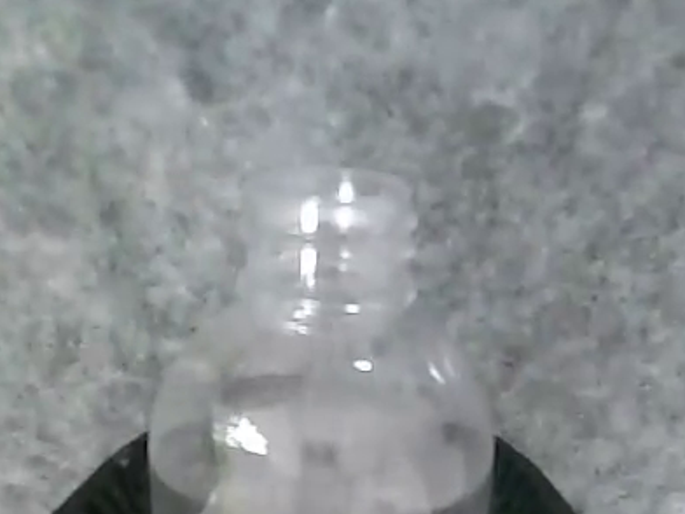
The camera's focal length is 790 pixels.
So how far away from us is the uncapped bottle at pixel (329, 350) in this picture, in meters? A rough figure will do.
0.11 m
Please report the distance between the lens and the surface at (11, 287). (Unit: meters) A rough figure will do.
0.11 m
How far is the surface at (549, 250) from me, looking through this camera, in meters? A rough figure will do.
0.11 m
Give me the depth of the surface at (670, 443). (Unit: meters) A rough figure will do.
0.12 m
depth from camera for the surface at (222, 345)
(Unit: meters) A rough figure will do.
0.11 m
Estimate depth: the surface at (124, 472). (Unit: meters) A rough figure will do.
0.11 m
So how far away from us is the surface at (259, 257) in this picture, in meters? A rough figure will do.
0.11 m
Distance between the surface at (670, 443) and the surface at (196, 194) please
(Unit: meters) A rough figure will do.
0.08 m
